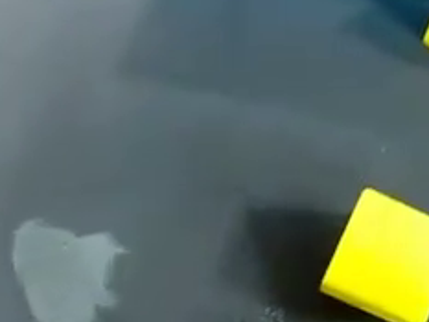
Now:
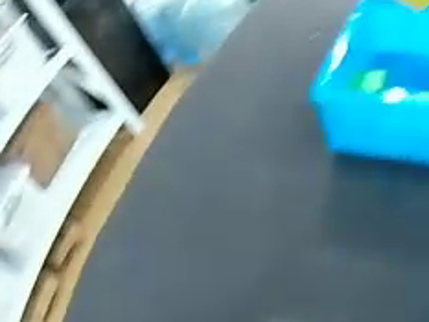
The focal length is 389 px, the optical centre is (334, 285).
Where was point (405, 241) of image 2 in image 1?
[252, 69]
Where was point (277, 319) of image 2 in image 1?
[29, 219]
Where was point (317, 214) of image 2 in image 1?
[116, 41]
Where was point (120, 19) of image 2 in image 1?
out of view
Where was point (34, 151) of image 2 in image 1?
out of view
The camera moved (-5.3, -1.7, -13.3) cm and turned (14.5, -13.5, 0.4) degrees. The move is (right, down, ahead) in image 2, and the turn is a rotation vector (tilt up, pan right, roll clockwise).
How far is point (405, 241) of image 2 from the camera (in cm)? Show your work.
In image 1: (252, 69)
Lens distortion: too large to triangulate
Depth ≈ 29.4 cm
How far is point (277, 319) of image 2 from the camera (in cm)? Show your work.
In image 1: (29, 219)
Lens distortion: too large to triangulate
Depth ≈ 28.9 cm
